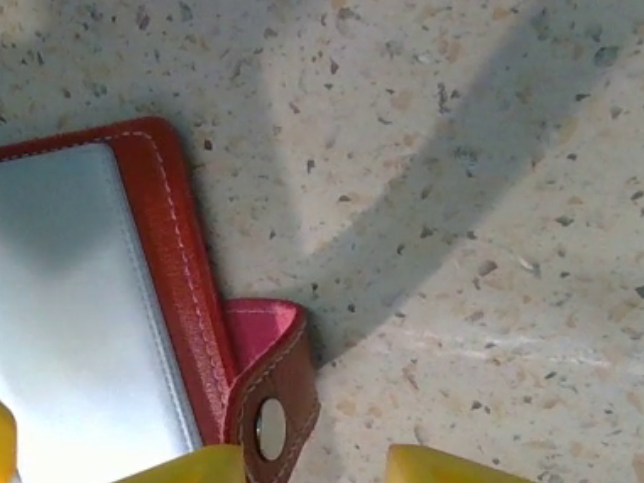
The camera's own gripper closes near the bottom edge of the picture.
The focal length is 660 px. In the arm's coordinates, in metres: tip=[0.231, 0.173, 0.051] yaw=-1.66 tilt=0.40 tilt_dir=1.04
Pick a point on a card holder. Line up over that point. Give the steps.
Card holder: pixel (49, 259)
Where the gripper would land: (392, 348)
Offset right in the image ≈ -0.074 m
Offset up in the image ≈ 0.013 m
Image right, in the arm's axes = (cos(yaw), sin(yaw)) = (cos(-1.66), sin(-1.66)) = (-0.089, -0.996)
Image up, in the arm's axes = (-sin(yaw), cos(yaw)) = (0.996, -0.089)
Move = offset right × image right + offset up × image up = -0.074 × (-0.089, -0.996) + 0.013 × (0.996, -0.089) = (0.020, 0.073) m
Goal = tip + move = (0.231, 0.173) + (0.020, 0.073) = (0.251, 0.246) m
Length of the move = √(0.020² + 0.073²) = 0.076 m
Already lined up (within 0.02 m)? 0.076 ≥ 0.02, so no
